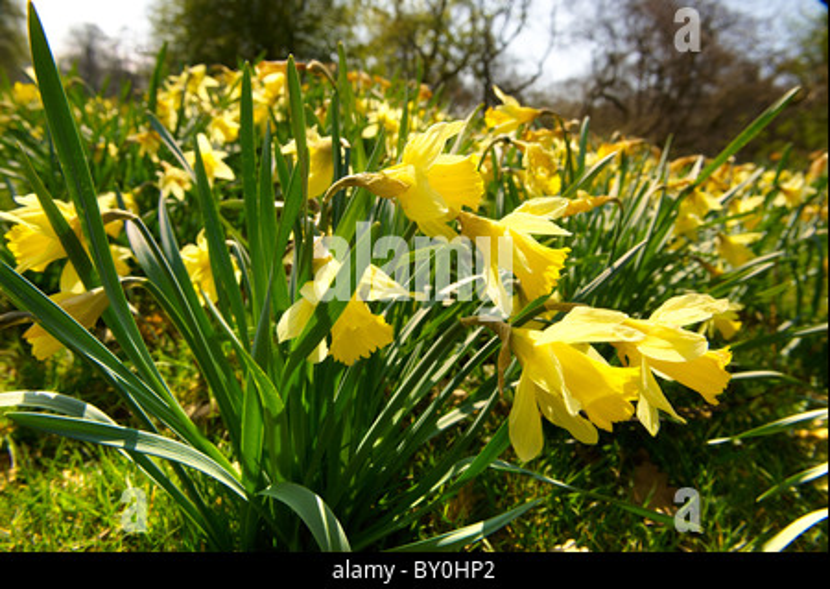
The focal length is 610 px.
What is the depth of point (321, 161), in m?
0.39
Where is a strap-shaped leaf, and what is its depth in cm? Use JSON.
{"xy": [130, 444], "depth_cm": 30.6}
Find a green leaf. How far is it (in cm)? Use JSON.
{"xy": [220, 252], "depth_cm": 38.6}
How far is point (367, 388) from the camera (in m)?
0.41
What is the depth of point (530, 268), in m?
0.31
